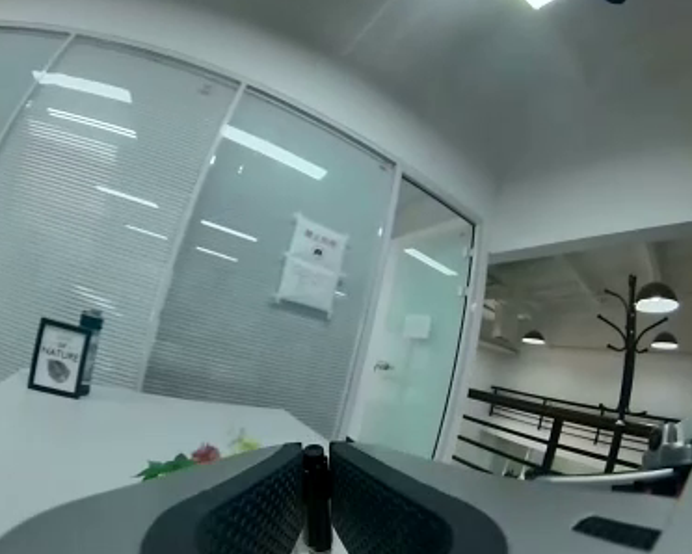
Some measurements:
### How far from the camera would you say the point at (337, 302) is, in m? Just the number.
1.56

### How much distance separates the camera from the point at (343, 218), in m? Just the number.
1.65

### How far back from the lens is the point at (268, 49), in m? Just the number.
1.56

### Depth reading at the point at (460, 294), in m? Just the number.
2.21

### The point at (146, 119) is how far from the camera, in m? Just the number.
1.13

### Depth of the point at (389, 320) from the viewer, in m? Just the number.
2.44

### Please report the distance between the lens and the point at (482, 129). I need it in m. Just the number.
2.42

